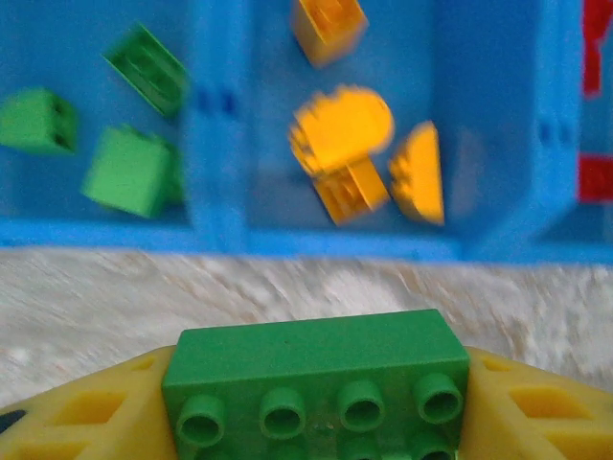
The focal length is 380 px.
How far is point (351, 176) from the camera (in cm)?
24.5
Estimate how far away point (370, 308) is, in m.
0.276
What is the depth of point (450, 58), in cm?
24.9
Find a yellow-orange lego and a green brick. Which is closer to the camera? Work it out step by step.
Yellow-orange lego: at (416, 163), depth ≈ 24.3 cm
Green brick: at (358, 387), depth ≈ 7.4 cm
Compare the depths: 7.4 < 24.3
Answer: green brick
